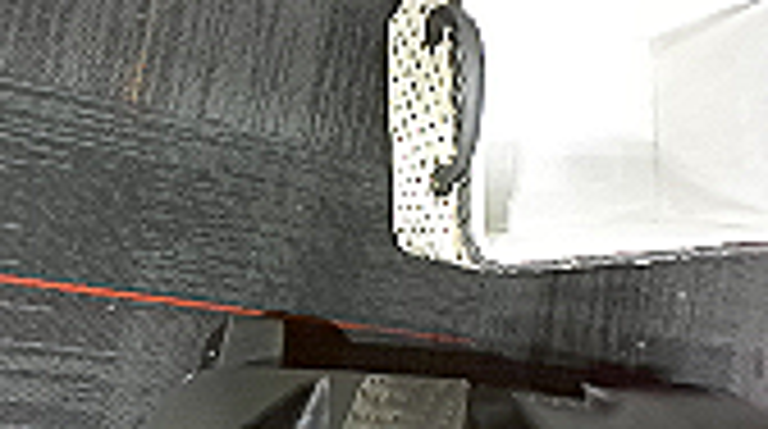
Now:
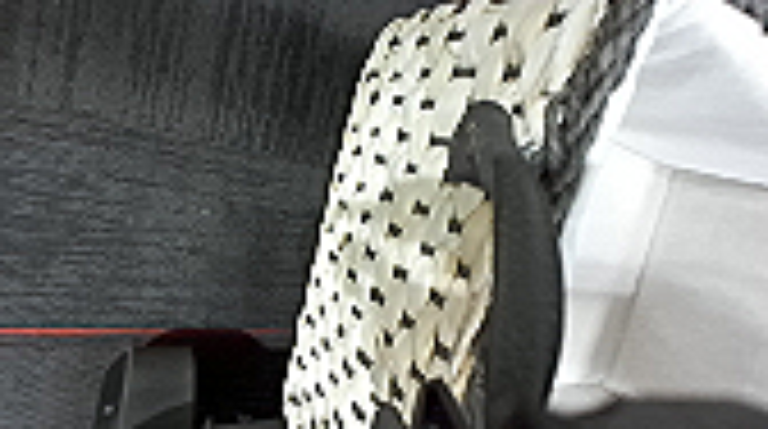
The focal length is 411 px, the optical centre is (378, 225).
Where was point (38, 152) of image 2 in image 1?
[179, 151]
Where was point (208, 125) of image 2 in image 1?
[306, 130]
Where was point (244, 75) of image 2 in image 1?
[337, 88]
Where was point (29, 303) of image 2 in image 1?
[161, 275]
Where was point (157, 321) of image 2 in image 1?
[257, 302]
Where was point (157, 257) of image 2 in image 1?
[259, 244]
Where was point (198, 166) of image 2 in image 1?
[297, 165]
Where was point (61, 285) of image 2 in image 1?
[185, 262]
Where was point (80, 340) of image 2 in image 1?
[195, 311]
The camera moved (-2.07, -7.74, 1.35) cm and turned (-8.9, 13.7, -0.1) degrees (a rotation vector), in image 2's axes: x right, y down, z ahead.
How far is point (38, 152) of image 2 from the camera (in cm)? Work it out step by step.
Same point in image 1: (179, 151)
Lens distortion: small
With the camera's turn undone = (179, 151) rotated by (8.9, -13.7, 0.1) degrees = (25, 63)
Disparity in y = 63 - 152 = -89 px
Pixels from centre = 63 - 225 = -162 px
Depth = (focal length * move down - pixels from centre * move ahead) / disparity = (411 * (-7.74) - (-162) * 1.35) / (-89) = (-3181.14 - (-218.7)) / (-89) = -2962.44 / (-89) = 33.3 cm
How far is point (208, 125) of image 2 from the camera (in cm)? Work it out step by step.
Same point in image 1: (306, 130)
Lens distortion: small
With the camera's turn undone = (306, 130) rotated by (8.9, -13.7, 0.1) degrees = (191, 49)
Disparity in y = 49 - 125 = -76 px
Pixels from centre = 49 - 225 = -176 px
Depth = (focal length * move down - pixels from centre * move ahead) / disparity = (411 * (-7.74) - (-176) * 1.35) / (-76) = (-3181.14 - (-237.6)) / (-76) = -2943.54 / (-76) = 38.7 cm
